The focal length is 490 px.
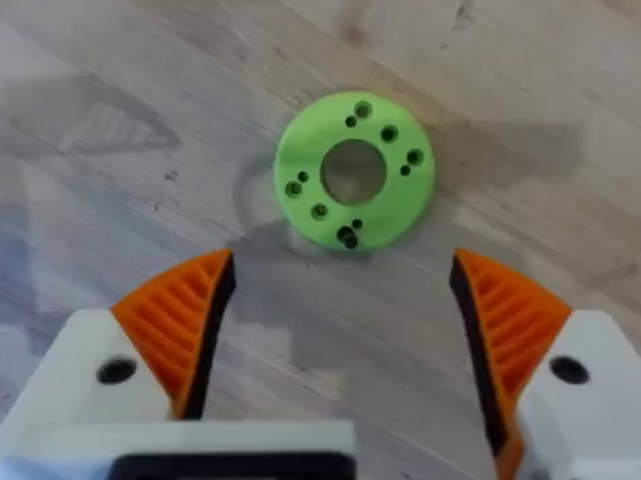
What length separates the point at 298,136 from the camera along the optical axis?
266mm

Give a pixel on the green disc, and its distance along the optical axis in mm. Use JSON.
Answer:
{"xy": [354, 170], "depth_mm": 281}

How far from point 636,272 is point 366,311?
0.532ft

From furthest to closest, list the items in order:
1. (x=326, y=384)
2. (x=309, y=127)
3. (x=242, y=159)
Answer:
(x=326, y=384) → (x=242, y=159) → (x=309, y=127)

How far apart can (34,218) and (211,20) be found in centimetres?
15.8

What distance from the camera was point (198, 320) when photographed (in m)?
0.138

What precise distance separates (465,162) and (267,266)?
13.1 cm

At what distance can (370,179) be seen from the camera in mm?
281

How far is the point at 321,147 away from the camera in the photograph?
0.871ft

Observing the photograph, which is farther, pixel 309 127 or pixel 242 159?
pixel 242 159

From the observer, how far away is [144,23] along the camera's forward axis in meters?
0.275

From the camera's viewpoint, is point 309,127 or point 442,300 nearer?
point 309,127

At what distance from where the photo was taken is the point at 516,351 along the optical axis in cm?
13.0

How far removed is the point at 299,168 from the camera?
26.8 cm

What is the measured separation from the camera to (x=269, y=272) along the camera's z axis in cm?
29.6

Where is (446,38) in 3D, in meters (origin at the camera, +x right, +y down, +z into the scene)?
(0.070, -0.113, 0.270)

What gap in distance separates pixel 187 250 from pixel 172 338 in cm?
17.0

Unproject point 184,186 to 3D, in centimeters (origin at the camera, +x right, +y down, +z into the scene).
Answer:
(-8.0, -3.2, 28.9)
